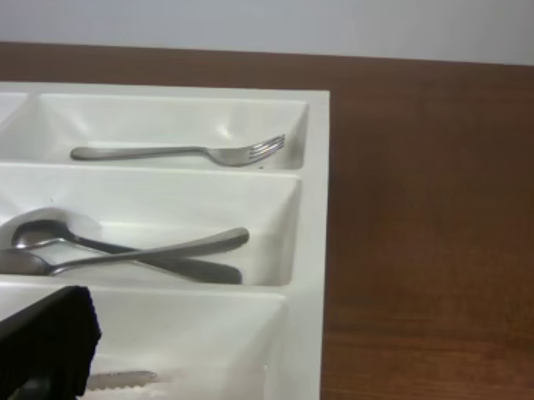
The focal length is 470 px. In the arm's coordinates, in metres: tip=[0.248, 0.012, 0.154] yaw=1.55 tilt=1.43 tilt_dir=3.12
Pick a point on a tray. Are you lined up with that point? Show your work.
Tray: pixel (227, 340)
Going straight down, the gripper lands: below the image
Gap right in the image ≈ -0.045 m
Gap up in the image ≈ 0.091 m
Image right, in the arm's axes = (cos(yaw), sin(yaw)) = (cos(1.55), sin(1.55)) = (0.021, 1.000)
Image up, in the arm's axes = (-sin(yaw), cos(yaw)) = (-1.000, 0.021)
Move = gap right × image right + gap up × image up = -0.045 × (0.021, 1.000) + 0.091 × (-1.000, 0.021) = (-0.092, -0.043) m
Goal = tip + move = (0.248, 0.012) + (-0.092, -0.043) = (0.156, -0.031) m
Length of the move = √((-0.092)² + (-0.043)²) = 0.102 m
Lined up (within 0.02 m)? 0.102 ≥ 0.02, so no
